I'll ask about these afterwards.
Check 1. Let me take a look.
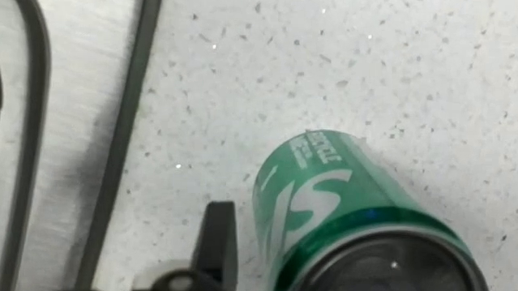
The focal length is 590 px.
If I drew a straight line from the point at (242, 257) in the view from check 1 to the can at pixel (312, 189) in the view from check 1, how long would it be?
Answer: 3.5 in
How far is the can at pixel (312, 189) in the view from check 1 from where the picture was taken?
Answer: 7.5 in
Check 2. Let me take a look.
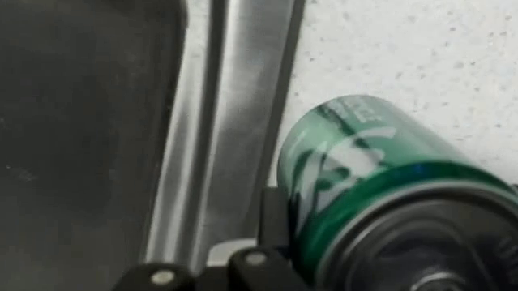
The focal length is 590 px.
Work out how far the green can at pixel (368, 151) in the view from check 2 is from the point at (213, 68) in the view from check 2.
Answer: 5.3 in
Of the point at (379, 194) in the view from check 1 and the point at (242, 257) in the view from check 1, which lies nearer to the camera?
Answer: the point at (379, 194) in the view from check 1
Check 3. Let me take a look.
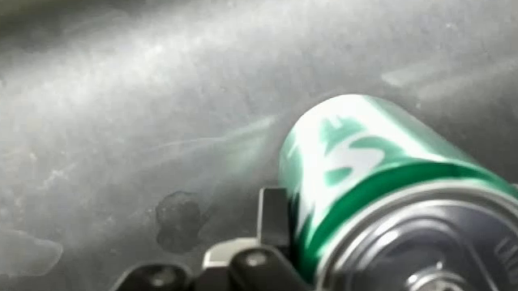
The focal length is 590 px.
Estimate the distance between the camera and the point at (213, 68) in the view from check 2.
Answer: 10.8 in
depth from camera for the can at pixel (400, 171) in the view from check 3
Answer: 5.4 in
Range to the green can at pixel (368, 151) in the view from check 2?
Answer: 6.0 in
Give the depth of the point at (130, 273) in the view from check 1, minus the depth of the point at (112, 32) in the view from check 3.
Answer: 2.0 in
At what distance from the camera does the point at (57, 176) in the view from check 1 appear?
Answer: 9.4 in
